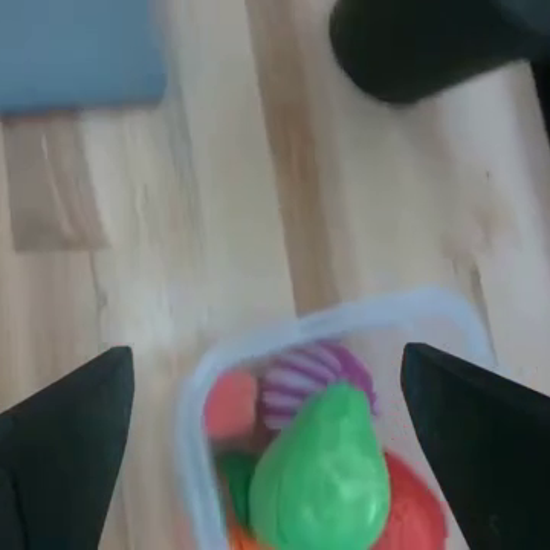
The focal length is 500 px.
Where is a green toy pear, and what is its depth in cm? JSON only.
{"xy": [320, 483], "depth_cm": 16.1}
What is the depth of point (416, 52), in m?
0.251
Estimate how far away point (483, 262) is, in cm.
30.8
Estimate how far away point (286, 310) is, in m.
0.254
